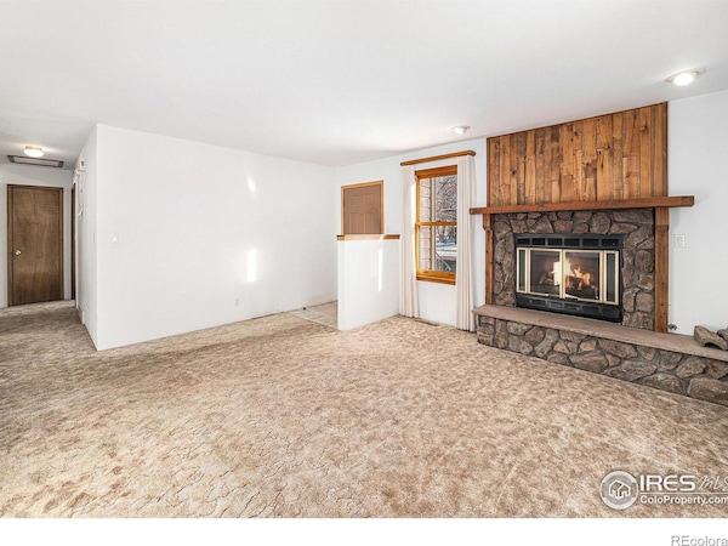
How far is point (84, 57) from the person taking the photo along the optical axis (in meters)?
2.46

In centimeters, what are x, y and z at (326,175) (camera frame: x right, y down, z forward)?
(-69, -180, 662)

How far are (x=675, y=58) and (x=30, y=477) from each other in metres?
4.80

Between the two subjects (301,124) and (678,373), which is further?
(301,124)

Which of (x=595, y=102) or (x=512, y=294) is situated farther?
(x=512, y=294)

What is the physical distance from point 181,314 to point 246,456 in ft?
10.3

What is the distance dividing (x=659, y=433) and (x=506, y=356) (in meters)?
1.53

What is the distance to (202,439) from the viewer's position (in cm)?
230

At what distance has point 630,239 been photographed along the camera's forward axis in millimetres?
3567

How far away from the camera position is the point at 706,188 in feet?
10.6

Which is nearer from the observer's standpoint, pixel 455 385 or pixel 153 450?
pixel 153 450

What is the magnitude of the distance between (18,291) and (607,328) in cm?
912

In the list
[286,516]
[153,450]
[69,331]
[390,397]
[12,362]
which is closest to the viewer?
[286,516]

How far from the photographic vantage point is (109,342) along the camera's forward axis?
4.08m

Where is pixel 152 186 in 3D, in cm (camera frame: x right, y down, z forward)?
(-259, -106, 437)

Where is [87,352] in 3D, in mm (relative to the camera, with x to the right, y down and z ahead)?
(-3057, 880, 3943)

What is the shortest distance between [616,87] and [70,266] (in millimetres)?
8898

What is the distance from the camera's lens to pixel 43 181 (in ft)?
21.7

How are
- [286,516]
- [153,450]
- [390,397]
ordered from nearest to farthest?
[286,516]
[153,450]
[390,397]

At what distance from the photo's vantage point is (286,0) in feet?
6.19

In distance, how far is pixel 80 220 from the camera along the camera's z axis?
5.31 metres

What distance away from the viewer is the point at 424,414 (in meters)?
2.61

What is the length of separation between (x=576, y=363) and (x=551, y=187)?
194cm
